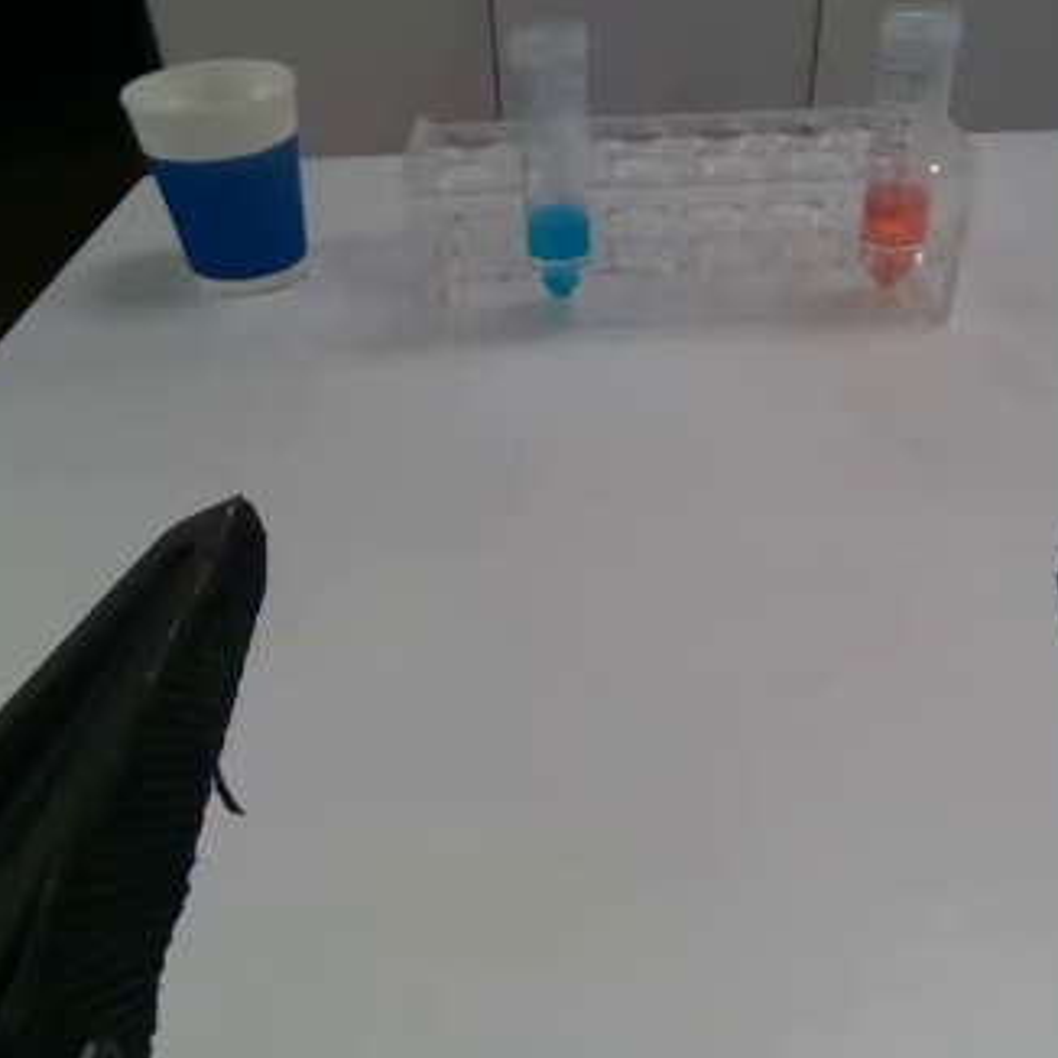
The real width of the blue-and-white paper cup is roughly 61 mm.
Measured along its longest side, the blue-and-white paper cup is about 106 mm.
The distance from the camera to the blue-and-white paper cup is 450 mm.
